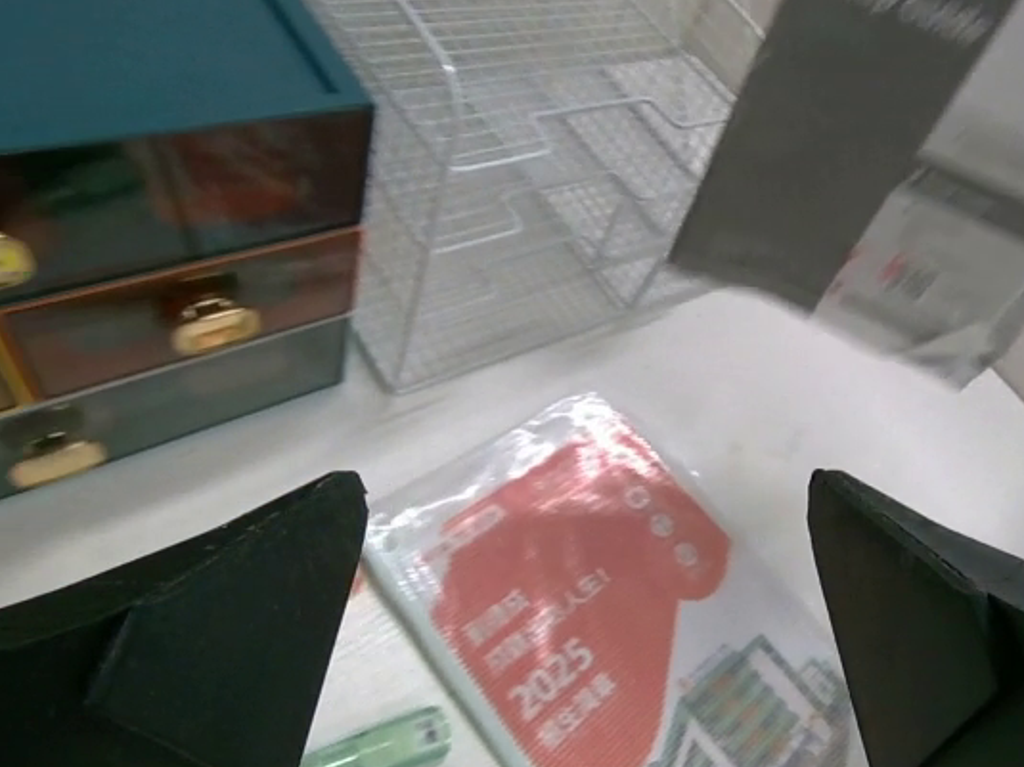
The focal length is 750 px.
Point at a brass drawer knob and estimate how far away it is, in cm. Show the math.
Position in the image: (215, 322)
Endpoints: (205, 297), (221, 346)
Size in pixels = sqrt((221 - 205)**2 + (346 - 297)**2) = 52 px
Actual size ~ 2.5 cm
Depth = focal length * actual size / size in pixels = 750 * 2.5 / 52 = 36.1 cm
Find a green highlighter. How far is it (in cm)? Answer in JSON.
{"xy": [410, 743], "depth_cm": 39.7}
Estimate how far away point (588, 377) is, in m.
0.59
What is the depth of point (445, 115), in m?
0.69
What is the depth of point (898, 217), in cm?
33.7
